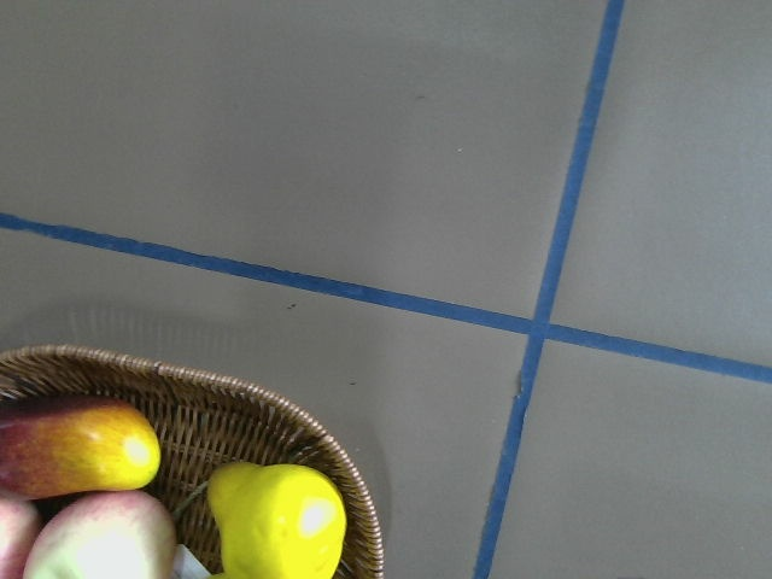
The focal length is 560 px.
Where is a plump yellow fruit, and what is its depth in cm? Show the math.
Location: (280, 513)
Edge pixels: (216, 521), (345, 521)
Span in pixels = 345 - 216 = 129 px
Real span ~ 7.4 cm
Depth = focal length * real span / span in pixels = 560 * 7.4 / 129 = 32.1 cm
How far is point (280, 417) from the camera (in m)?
0.35
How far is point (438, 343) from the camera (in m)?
0.36
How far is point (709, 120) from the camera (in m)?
0.34
